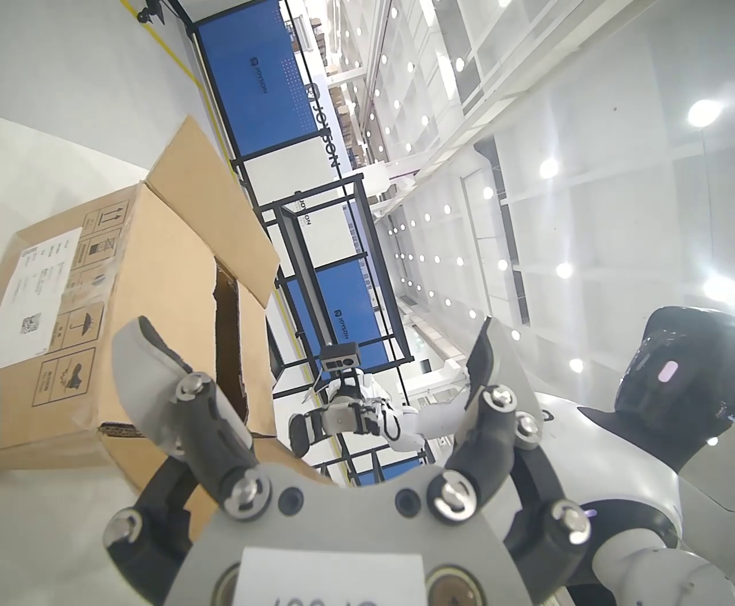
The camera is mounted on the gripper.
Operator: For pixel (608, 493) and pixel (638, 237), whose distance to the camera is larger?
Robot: Pixel (638, 237).
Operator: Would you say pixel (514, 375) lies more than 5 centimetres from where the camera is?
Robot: Yes.
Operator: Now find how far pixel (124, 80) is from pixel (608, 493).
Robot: 244 centimetres.
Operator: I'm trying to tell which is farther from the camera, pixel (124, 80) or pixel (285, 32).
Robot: Pixel (285, 32).
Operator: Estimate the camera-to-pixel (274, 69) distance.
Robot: 265 centimetres.
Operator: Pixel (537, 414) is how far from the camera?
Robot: 8 centimetres.
